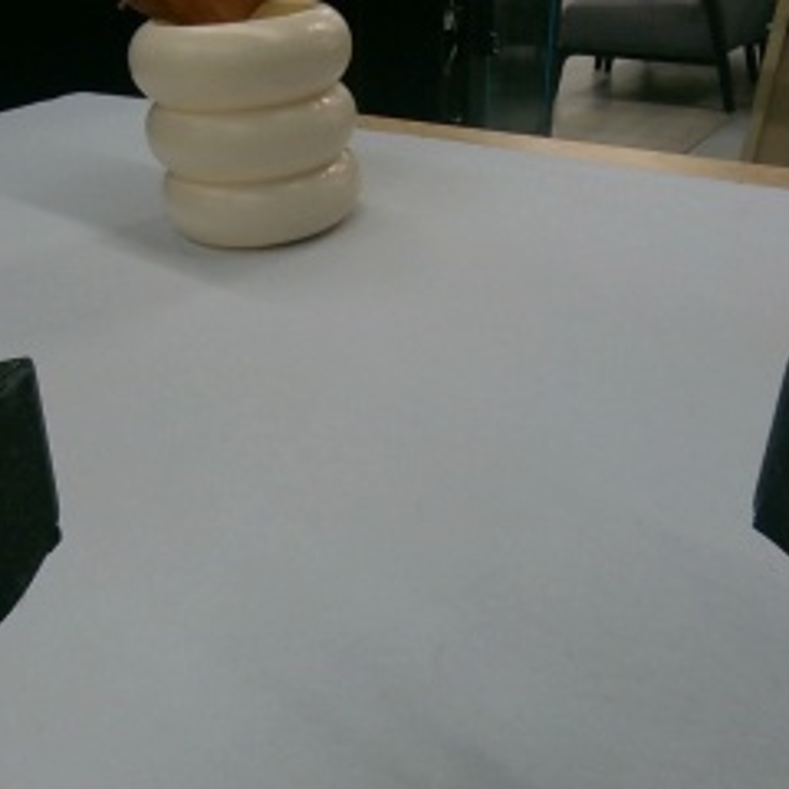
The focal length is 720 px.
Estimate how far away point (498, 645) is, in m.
0.158
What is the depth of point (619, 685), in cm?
14.8
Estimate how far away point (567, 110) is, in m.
3.156
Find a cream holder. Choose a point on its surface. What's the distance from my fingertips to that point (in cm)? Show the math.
Where the fingertips would meet: pixel (410, 449), depth ≈ 11.2 cm
Cream holder: pixel (251, 119), depth ≈ 31.4 cm
Forward = object depth − fingertip depth = 31.4 − 11.2 = 20.2 cm
Right of the fingertips ≈ -5.3 cm
Down from the fingertips ≈ -13.0 cm
Total distance = √(forward² + right² + down²) = √(20.2² + (-5.3)² + (-13.0)²) = 24.6 cm
